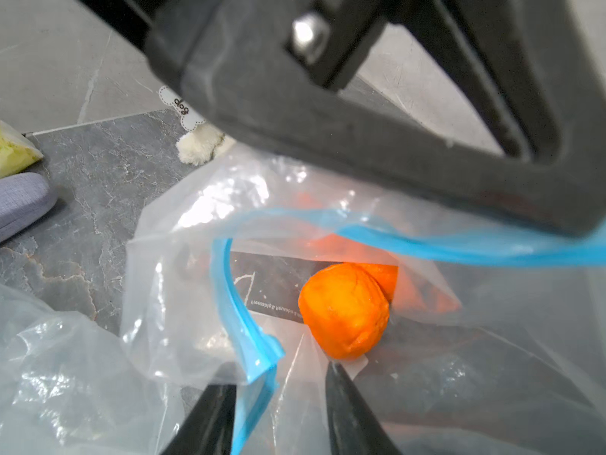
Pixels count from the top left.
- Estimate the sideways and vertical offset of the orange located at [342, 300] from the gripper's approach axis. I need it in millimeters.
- Right 38 mm / down 34 mm
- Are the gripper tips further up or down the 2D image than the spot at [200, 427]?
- Up
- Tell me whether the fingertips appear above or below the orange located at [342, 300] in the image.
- Below
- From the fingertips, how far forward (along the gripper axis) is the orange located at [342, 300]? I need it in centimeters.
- Approx. 7.5 cm
